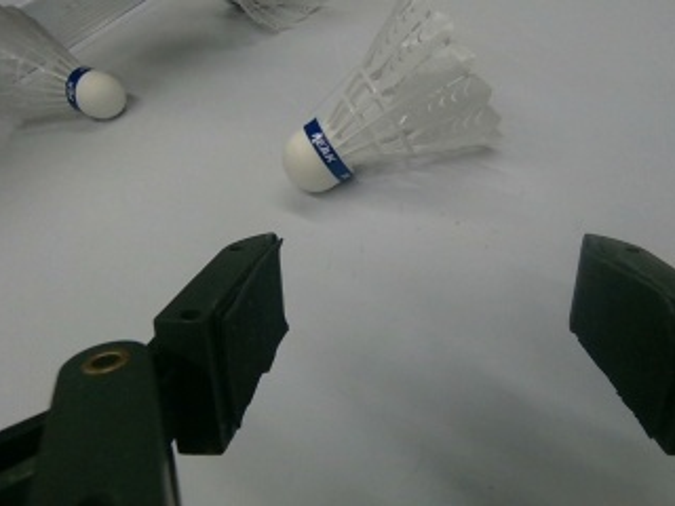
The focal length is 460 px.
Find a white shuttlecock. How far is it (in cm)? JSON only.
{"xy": [15, 72], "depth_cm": 24.6}
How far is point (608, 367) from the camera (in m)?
0.087
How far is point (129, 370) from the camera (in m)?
0.062
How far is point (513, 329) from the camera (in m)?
0.134
